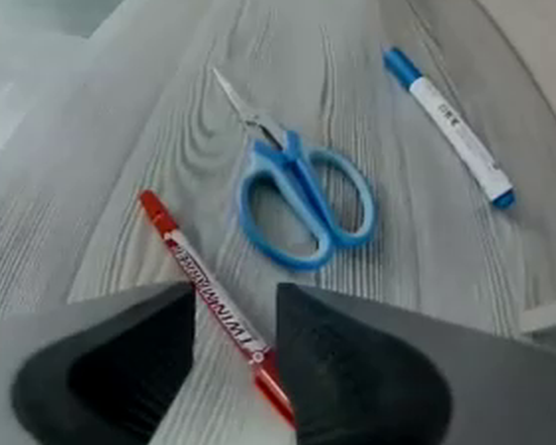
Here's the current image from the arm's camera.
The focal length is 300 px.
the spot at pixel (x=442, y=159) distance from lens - 0.193 m.
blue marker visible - True.
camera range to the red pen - 0.131 m.
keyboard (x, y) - No keyboard in view.
